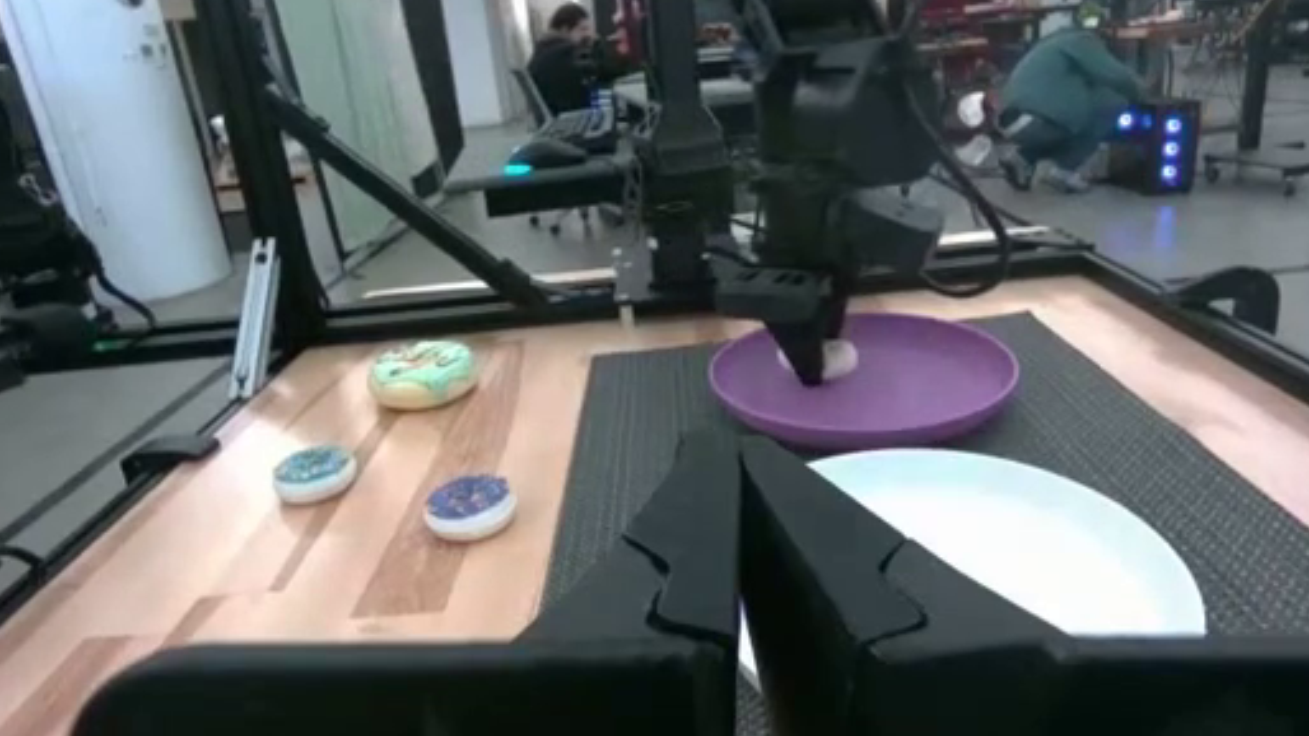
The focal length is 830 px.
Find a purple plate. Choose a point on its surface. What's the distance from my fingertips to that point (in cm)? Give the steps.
Where the fingertips would meet: pixel (733, 465), depth ≈ 10.9 cm
Purple plate: pixel (925, 390), depth ≈ 53.5 cm
Forward = object depth − fingertip depth = 53.5 − 10.9 = 42.6 cm
Right of the fingertips ≈ 16.6 cm
Down from the fingertips ≈ 2.5 cm
Straight-line distance = √(forward² + right² + down²) = √(42.6² + 16.6² + 2.5²) = 45.8 cm
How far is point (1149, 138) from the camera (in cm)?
357.2
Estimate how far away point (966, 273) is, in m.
0.756
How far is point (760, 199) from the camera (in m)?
0.522
